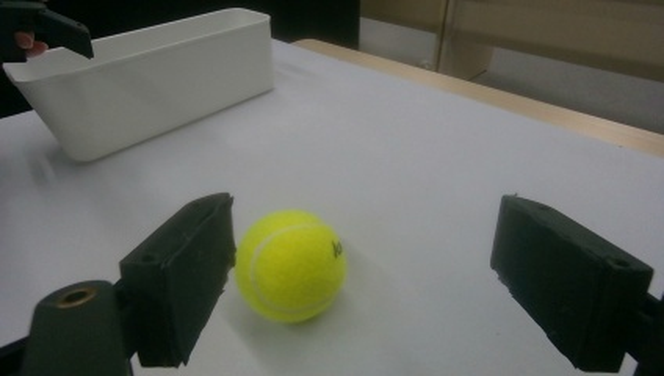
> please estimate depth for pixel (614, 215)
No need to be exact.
11 inches.
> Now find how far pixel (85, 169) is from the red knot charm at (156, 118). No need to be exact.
Red knot charm not found.
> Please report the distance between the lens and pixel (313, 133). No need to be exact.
15 inches.
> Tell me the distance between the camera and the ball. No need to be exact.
7 inches.
